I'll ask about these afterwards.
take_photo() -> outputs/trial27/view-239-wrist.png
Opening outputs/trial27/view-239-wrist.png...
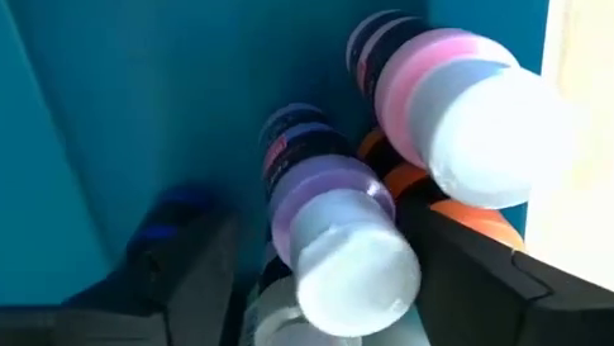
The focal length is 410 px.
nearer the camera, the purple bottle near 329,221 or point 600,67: purple bottle near 329,221
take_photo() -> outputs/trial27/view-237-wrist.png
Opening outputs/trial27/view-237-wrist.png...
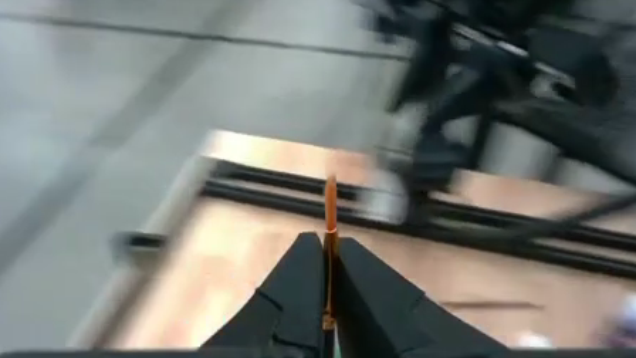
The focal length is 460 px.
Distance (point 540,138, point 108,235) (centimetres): 164.5
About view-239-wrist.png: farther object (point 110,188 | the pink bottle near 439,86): point 110,188
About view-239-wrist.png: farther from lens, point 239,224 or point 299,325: point 239,224
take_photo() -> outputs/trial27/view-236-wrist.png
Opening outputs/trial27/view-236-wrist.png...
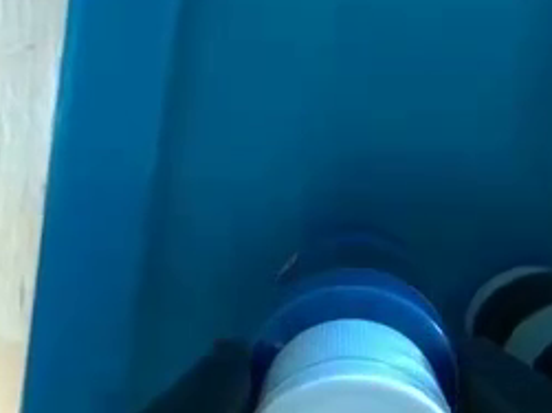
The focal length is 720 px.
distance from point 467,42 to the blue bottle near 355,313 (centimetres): 11.1
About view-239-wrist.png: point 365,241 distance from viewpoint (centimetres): 7.9
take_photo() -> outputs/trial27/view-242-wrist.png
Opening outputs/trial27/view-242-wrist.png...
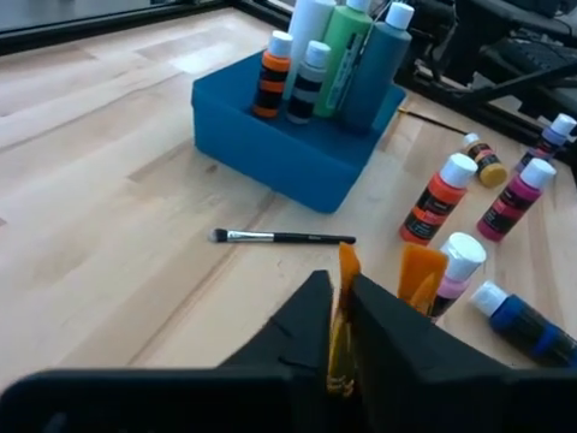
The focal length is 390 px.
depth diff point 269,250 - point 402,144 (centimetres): -21.5
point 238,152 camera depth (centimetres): 39.0
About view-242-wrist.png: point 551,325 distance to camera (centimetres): 31.8
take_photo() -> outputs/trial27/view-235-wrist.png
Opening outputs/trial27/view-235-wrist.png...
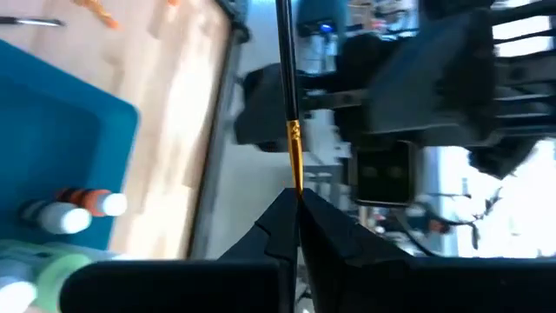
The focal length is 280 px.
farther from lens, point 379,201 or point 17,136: point 17,136
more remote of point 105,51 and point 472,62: point 105,51
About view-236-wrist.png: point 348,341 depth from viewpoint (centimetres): 8.8
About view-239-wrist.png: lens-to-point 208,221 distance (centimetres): 9.1
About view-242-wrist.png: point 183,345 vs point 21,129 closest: point 183,345
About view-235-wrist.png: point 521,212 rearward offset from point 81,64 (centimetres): 256.6
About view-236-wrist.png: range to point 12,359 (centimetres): 19.3
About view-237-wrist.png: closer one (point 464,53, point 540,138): point 464,53
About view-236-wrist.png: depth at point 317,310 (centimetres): 10.0
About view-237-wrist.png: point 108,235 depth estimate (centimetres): 185.2
